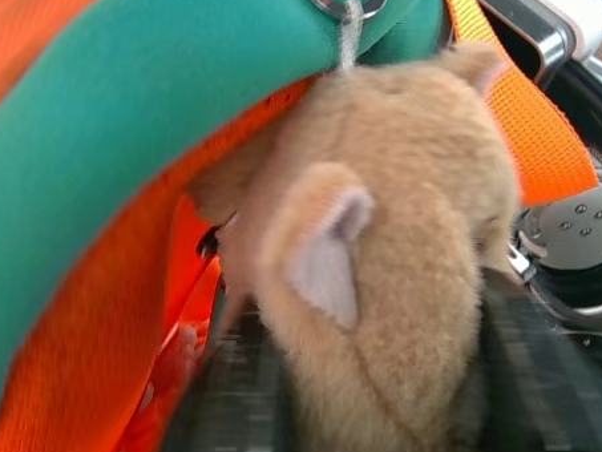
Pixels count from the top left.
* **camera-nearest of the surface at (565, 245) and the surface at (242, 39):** the surface at (242, 39)
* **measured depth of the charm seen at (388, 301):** 65 mm
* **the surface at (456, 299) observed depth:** 63 mm
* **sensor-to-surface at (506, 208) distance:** 77 mm
